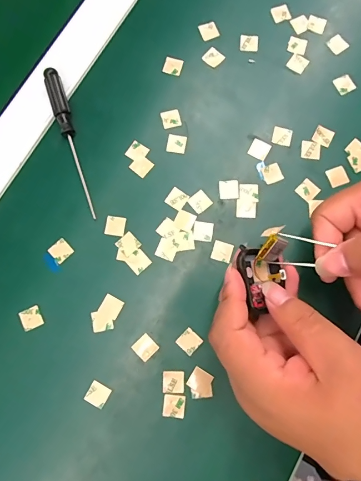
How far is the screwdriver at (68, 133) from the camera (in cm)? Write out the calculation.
Opposite edges: (48, 67), (95, 219)
True size parallel to the image plane ≈ 13.0 cm
Size in pixels = √((95 − 48)² + (219 − 67)²) = 159 px
Focal length ≈ 370 px
Depth = focal length × true size ÷ size in pixels = 370 × 13.0 ÷ 159 = 30.3 cm
